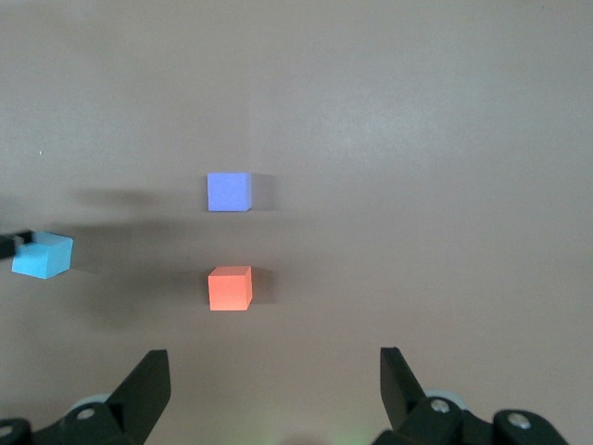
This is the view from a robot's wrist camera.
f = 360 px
[request] If the wrist turned the camera away from the blue block at pixel <42, 259>, would it be turning left or right?
[reply] right
[request] Putting the orange block at pixel <229, 282> and the blue block at pixel <42, 259> in a lunchbox without changing their sideways order in the image, on which side does the blue block at pixel <42, 259> end up: left or right?
[reply] left
